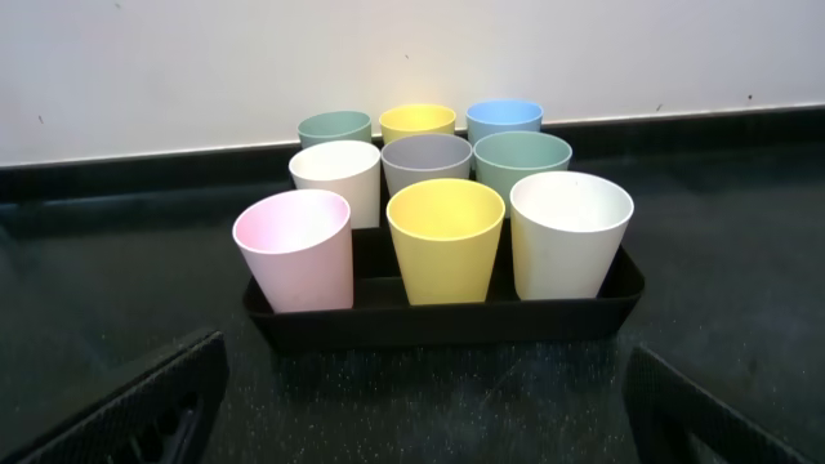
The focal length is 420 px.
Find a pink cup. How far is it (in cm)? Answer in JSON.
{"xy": [295, 251], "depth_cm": 25.7}
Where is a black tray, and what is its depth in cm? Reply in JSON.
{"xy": [444, 316], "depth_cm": 28.0}
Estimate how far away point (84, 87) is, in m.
0.51
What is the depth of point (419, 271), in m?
0.28
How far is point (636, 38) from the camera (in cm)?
46.8
